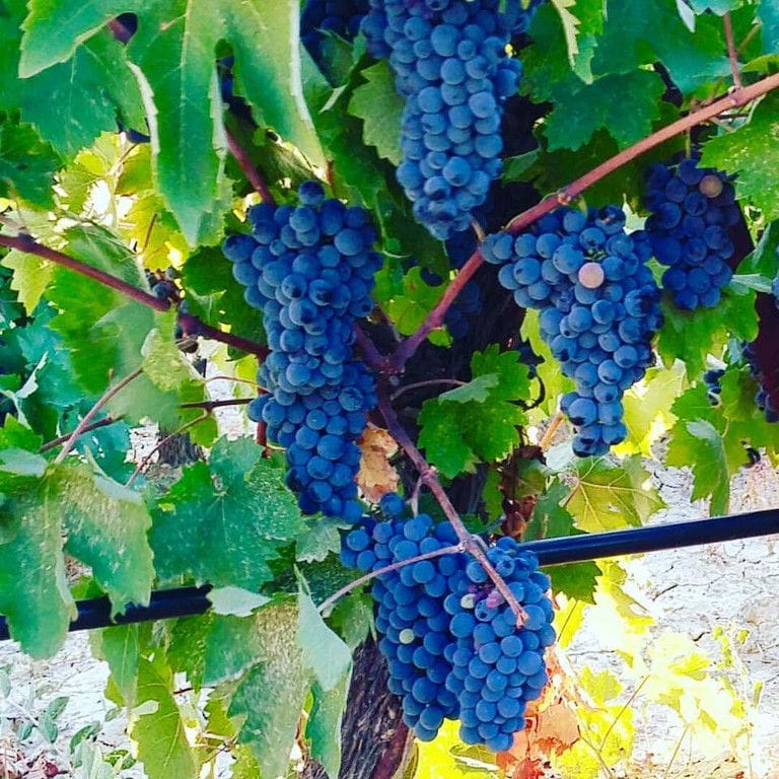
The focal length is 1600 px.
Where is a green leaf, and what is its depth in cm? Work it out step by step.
Pixel: (226, 517)
Opposite edges: (161, 578), (283, 465)
Apparent span = √((283 - 161)² + (578 - 465)²) = 166 px
Real span ≈ 9.6 cm
Distance = focal length × real span / apparent span = 1600 × 9.6 / 166 = 92.5 cm
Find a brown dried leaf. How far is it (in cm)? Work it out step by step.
Pixel: (376, 464)
Opposite edges: (376, 502), (377, 427)
Apparent span = √((377 - 376)² + (502 - 427)²) = 75 px
Real span ≈ 4.6 cm
Distance = focal length × real span / apparent span = 1600 × 4.6 / 75 = 98.1 cm
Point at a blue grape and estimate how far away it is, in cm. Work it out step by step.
Pixel: (311, 337)
Opposite edges: (302, 185), (327, 513)
Apparent span = √((327 - 302)² + (513 - 185)²) = 329 px
Real span ≈ 18.7 cm
Distance = focal length × real span / apparent span = 1600 × 18.7 / 329 = 90.9 cm
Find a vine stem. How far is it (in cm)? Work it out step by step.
Pixel: (445, 504)
Opposite edges: (378, 395), (522, 622)
Apparent span = √((522 - 378)² + (622 - 395)²) = 269 px
Real span ≈ 15.7 cm
Distance = focal length × real span / apparent span = 1600 × 15.7 / 269 = 93.4 cm
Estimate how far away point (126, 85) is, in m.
0.88
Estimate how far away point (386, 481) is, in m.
0.98
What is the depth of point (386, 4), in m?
0.81
